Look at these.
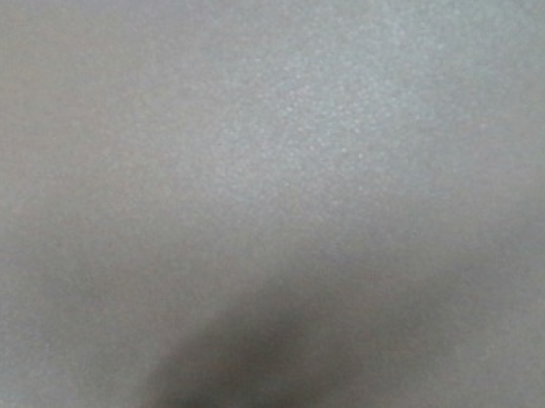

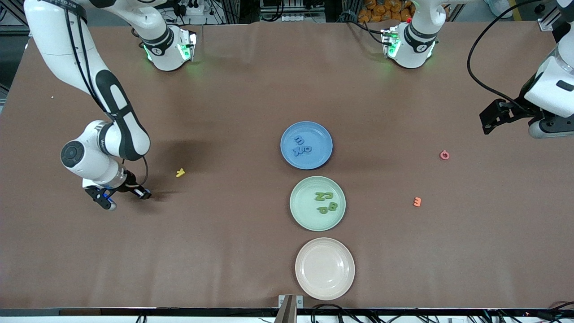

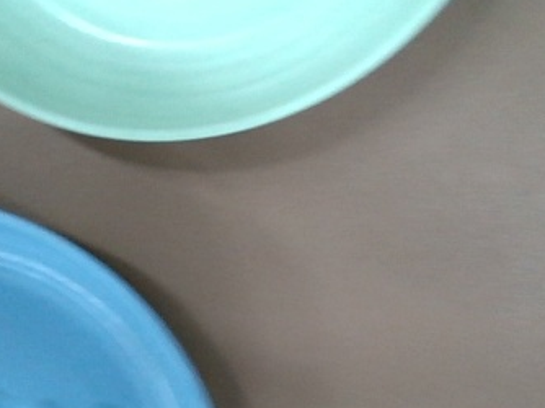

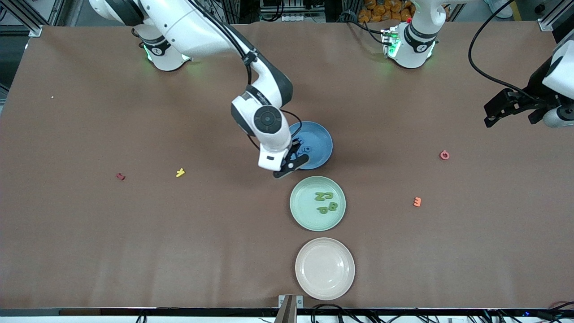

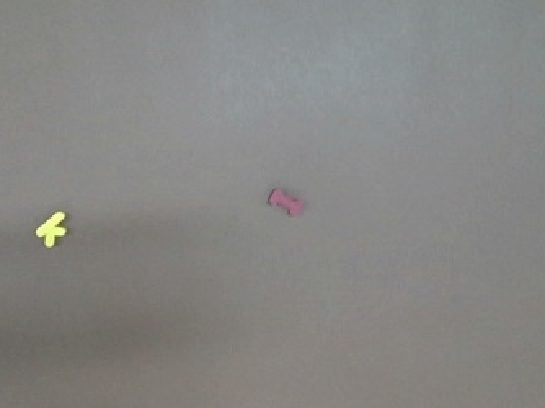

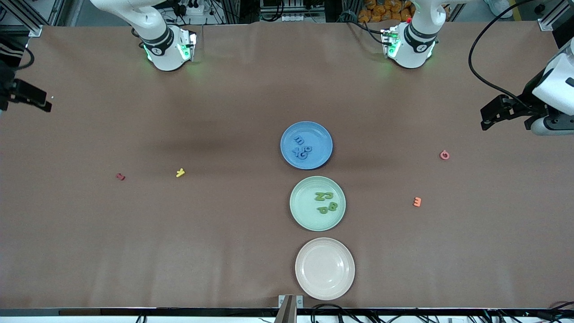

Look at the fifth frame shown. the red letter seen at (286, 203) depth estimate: 633 millimeters.
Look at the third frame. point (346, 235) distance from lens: 211 millimeters.
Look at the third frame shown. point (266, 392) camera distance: 216 millimeters.
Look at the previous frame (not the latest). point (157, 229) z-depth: 626 millimeters.
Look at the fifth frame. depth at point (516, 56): 638 millimeters.
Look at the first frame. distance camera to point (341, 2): 143 millimeters.
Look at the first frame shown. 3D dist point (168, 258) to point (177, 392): 32 millimeters.
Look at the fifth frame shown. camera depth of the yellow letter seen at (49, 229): 612 millimeters.
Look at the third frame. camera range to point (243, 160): 212 millimeters.
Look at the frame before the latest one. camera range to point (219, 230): 632 millimeters.
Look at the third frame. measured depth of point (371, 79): 208 millimeters.
